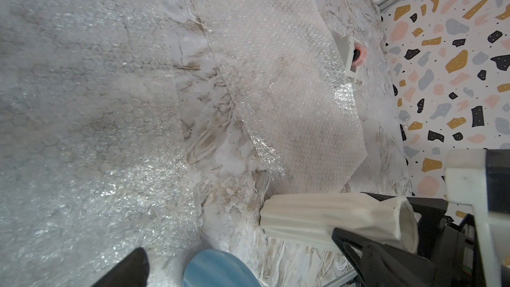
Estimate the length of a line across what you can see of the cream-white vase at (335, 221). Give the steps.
Actual size ≈ 18.0 cm
Edge pixels: (260, 221), (416, 223)
Size in the image = √((416 - 260)² + (223 - 221)²) = 156 px
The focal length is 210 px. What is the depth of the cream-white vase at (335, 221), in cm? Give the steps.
Distance from the camera = focal length · actual size / size in the image = 210 · 18.0 / 156 = 24.2 cm
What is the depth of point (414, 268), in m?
0.15
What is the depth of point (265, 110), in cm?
35.6
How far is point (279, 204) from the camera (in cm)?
28.6
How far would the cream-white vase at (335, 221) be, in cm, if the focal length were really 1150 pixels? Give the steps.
Distance from the camera = focal length · actual size / size in the image = 1150 · 18.0 / 156 = 132.7 cm
